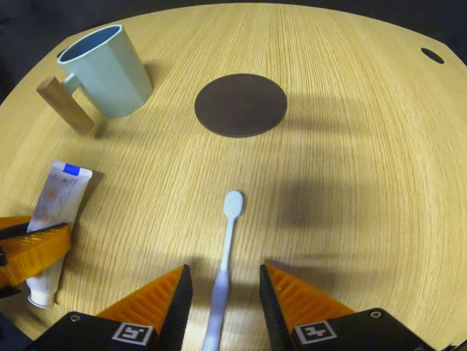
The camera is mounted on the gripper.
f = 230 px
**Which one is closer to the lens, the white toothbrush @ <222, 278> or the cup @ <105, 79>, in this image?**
white toothbrush

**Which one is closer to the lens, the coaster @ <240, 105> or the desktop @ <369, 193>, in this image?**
desktop

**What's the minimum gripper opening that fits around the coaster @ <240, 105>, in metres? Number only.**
0.085

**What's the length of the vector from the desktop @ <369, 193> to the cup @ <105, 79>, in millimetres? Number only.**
246

